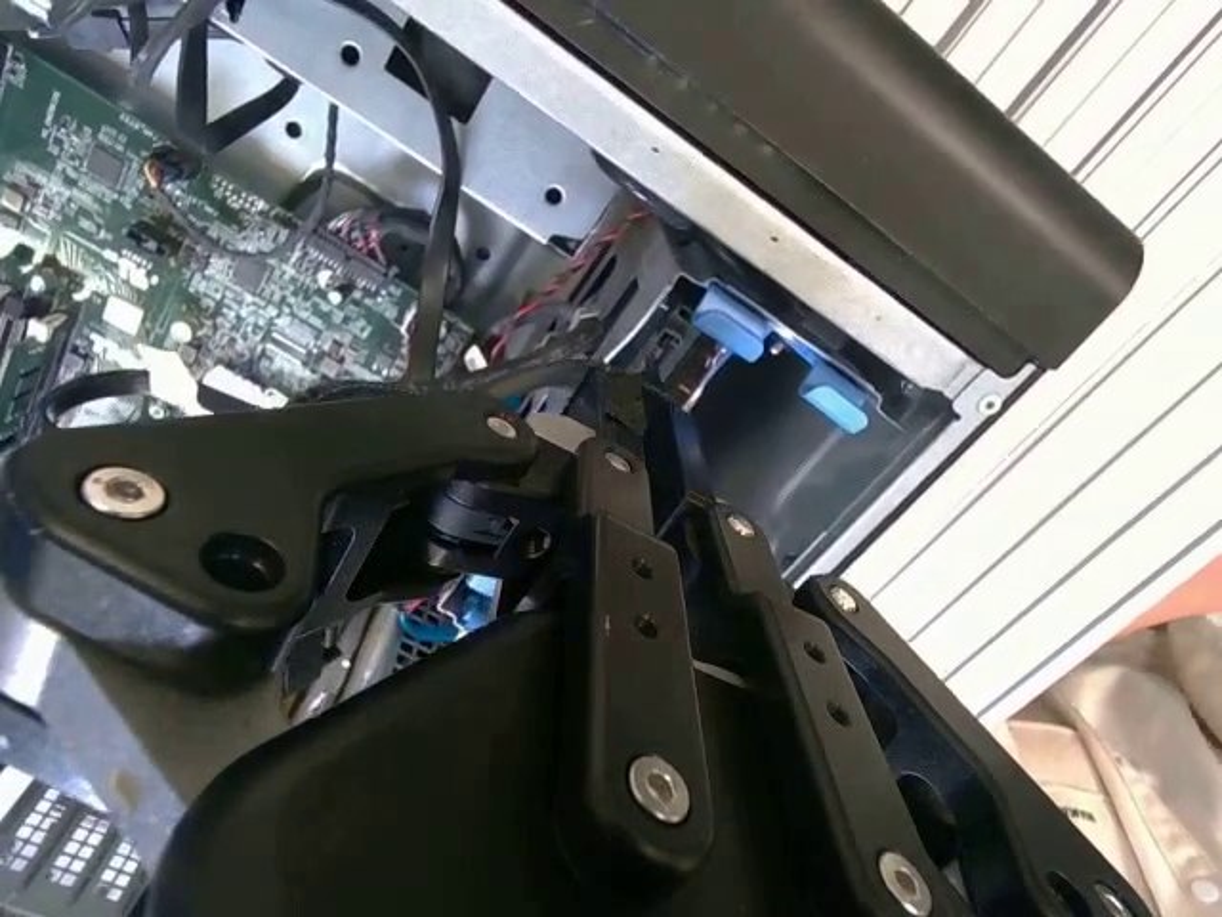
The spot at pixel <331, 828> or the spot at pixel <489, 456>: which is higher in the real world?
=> The spot at pixel <331, 828>.
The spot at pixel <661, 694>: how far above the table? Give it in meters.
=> 0.256 m.
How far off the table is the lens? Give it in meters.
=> 0.310 m.
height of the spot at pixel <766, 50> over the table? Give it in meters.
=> 0.166 m.
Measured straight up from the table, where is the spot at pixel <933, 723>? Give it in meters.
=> 0.243 m.
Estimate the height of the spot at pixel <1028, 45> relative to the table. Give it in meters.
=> 0.000 m.
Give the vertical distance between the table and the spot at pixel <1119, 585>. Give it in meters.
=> 0.000 m.
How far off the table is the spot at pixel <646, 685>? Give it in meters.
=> 0.256 m.
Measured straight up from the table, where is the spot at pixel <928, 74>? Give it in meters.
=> 0.163 m.
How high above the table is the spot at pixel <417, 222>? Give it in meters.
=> 0.021 m.
